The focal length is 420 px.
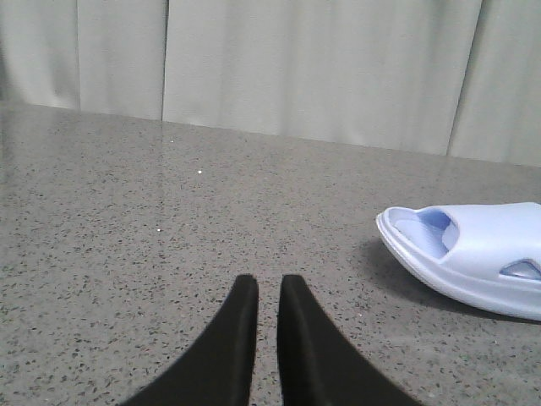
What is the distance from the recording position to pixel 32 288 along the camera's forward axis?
0.809ft

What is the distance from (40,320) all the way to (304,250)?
0.595 feet

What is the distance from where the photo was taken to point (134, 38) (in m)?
0.570

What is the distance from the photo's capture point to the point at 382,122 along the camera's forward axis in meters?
0.627

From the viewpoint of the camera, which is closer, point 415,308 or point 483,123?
point 415,308

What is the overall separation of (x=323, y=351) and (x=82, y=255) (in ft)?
0.810

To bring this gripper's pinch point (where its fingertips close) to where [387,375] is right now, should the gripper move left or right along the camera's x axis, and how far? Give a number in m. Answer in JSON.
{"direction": "right", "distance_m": 0.061}

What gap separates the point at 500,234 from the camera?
11.19 inches

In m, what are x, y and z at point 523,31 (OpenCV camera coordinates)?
(0.345, -0.211, 0.574)

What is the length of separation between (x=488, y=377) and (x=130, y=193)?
0.306 metres

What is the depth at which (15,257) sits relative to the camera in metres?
0.272

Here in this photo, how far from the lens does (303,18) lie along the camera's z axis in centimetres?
57.8

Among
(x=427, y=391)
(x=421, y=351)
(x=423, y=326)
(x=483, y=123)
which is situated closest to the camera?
(x=427, y=391)

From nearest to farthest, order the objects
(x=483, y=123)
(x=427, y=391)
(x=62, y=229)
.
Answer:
(x=427, y=391) < (x=62, y=229) < (x=483, y=123)

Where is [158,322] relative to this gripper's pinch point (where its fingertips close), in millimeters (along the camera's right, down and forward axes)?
(-62, 43, 117)

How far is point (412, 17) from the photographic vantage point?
1.884 ft

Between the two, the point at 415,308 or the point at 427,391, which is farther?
the point at 415,308

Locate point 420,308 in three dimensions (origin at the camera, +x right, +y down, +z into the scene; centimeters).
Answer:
(9.8, 8.0, 27.6)

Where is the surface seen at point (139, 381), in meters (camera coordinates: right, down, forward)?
(-0.062, 0.091, 0.196)

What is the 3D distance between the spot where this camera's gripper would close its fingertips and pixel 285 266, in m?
0.186

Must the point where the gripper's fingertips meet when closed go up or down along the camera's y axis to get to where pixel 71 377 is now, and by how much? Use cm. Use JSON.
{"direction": "down", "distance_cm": 5.5}

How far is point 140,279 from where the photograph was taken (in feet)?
0.872

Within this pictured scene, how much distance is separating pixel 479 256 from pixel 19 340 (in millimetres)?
268

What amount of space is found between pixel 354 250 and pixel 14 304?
23.2 cm

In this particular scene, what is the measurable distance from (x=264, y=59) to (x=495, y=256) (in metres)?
0.419

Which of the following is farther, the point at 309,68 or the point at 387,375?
the point at 309,68

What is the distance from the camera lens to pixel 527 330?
0.268m
